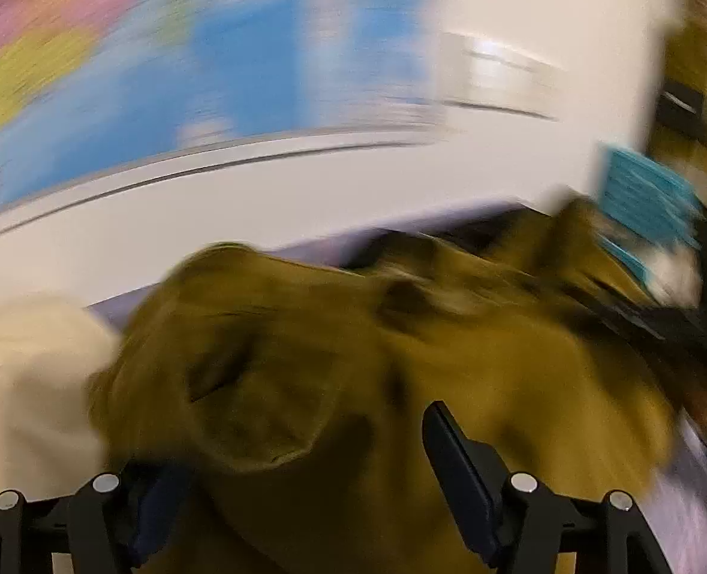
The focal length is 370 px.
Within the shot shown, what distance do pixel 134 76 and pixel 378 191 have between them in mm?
257

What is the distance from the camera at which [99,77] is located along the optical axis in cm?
17.3

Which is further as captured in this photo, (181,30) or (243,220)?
(243,220)

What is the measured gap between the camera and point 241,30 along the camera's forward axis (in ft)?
0.703

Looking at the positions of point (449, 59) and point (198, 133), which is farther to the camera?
point (449, 59)

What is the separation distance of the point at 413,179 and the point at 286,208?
0.502 ft

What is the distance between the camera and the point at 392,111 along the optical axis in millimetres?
328

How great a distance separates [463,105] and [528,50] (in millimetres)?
152

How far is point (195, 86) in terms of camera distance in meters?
0.219

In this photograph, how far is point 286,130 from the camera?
0.923 ft

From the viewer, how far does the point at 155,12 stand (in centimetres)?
17.1

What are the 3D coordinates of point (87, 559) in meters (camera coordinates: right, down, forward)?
(-0.046, 0.050, 0.039)

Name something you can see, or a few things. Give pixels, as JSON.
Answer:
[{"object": "jacket", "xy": [370, 381]}]

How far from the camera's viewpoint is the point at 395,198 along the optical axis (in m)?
0.390

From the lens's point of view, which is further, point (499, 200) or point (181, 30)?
point (499, 200)

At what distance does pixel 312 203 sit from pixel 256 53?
14.9cm

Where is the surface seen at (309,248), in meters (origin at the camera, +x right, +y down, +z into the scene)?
(-0.042, -0.037, 0.347)

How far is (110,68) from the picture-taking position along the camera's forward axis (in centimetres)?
17.5
